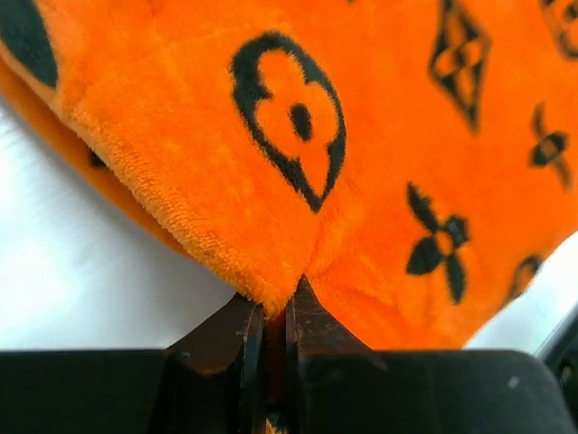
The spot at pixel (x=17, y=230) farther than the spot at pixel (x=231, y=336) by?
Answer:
It's 7.0 cm farther away.
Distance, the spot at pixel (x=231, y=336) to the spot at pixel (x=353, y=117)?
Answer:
The distance is about 11.6 cm.
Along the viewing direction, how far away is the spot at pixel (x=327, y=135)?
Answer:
About 15.6 cm.
